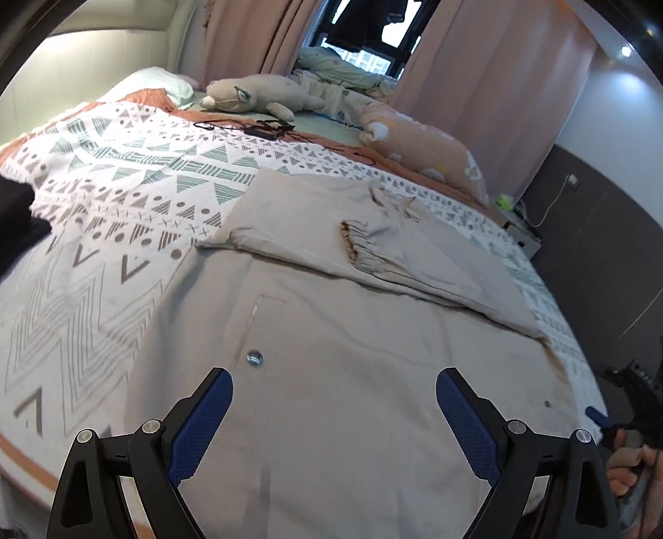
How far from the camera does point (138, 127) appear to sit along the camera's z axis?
56.8 centimetres

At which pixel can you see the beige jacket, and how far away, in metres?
(331, 340), 0.272 metres

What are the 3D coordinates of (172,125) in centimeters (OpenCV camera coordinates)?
(-47.9, -45.4, 63.2)

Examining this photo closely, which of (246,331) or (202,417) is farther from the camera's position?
(246,331)

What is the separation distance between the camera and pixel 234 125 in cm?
77.4

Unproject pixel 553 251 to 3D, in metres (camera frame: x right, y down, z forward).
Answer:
(1.539, -0.170, 1.407)

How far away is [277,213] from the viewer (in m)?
0.427

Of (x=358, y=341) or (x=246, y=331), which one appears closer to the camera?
(x=246, y=331)

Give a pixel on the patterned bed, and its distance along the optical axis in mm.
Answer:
(112, 253), 246 mm

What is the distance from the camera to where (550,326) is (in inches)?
21.37

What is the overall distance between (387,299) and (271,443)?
0.246 meters

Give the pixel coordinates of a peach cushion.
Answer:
(422, 143)

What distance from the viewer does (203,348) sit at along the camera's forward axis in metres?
0.209

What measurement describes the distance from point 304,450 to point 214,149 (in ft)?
2.073

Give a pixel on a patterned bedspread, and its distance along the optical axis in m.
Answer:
(125, 174), 0.392 m

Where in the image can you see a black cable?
(247, 128)

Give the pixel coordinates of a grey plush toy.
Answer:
[252, 95]

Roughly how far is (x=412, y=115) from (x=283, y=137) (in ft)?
3.380

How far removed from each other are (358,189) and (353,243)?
9.64 inches

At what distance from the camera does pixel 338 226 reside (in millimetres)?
466

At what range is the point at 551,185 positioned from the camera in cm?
145.6

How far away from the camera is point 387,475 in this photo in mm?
177

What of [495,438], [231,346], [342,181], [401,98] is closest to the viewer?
[495,438]
